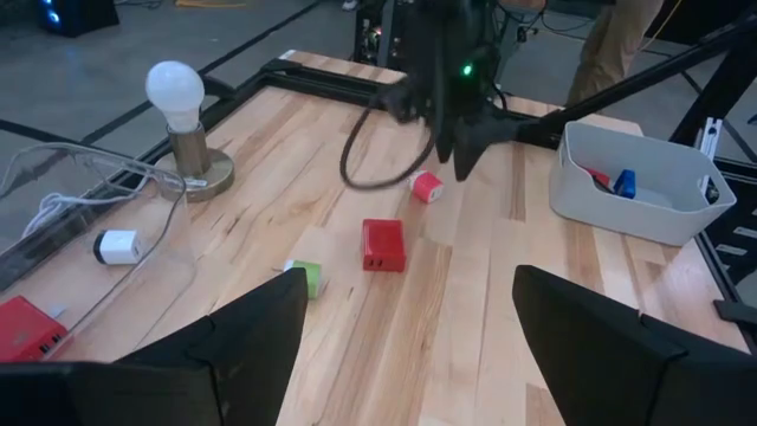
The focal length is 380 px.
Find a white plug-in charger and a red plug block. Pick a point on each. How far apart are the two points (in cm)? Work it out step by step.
White plug-in charger: at (116, 243), depth: about 37.8 cm
Red plug block: at (385, 258), depth: about 42.2 cm
Offset across the image: about 26.8 cm
Depth offset = 42.2 - 37.8 = 4.4 cm
Distance = sqrt(offset across the image^2 + depth offset^2) = sqrt(26.8^2 + 4.4^2) = 27.2 cm
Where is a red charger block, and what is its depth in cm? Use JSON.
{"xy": [32, 331], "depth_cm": 31.0}
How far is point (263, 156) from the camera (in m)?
0.576
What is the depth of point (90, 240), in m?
0.420
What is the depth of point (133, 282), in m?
0.389
